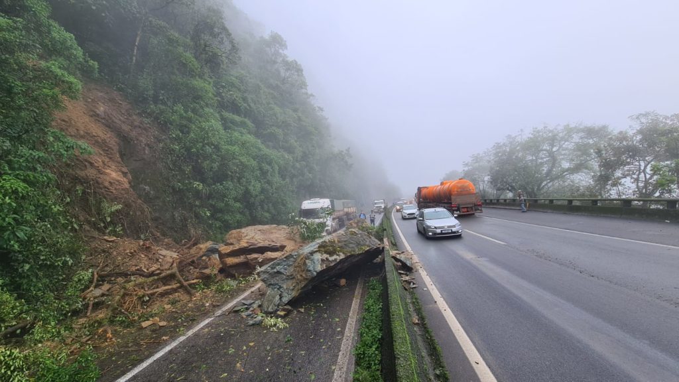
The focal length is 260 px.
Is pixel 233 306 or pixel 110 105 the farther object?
pixel 110 105

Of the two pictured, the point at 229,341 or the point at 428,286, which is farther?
the point at 428,286

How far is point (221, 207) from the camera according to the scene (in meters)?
15.1

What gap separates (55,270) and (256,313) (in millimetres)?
4797

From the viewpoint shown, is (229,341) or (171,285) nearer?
(229,341)

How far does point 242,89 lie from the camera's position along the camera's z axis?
25.0m

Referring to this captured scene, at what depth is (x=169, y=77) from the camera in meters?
15.7

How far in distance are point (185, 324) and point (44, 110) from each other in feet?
21.0

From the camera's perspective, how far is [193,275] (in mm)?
8094

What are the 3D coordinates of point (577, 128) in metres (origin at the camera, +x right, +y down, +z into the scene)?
(29.02, -7.55, 32.00)

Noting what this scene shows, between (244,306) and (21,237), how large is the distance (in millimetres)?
4407

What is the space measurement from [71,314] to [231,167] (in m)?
11.0

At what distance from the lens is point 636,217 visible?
13.1 m

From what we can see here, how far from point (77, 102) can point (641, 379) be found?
1703 cm

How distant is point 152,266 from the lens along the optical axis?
7.79 m

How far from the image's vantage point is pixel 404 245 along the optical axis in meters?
11.4

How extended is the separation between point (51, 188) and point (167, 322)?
16.5 feet

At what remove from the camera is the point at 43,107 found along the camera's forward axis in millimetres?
6527

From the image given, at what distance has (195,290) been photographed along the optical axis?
296 inches

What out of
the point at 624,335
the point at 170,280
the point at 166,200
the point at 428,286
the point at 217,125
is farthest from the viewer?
the point at 217,125

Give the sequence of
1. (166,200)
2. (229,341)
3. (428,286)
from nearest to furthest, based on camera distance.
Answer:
(229,341)
(428,286)
(166,200)

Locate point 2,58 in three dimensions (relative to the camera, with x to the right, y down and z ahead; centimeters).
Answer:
(-783, -309, 611)

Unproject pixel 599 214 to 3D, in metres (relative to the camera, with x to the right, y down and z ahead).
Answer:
(15.39, 1.40, 15.58)
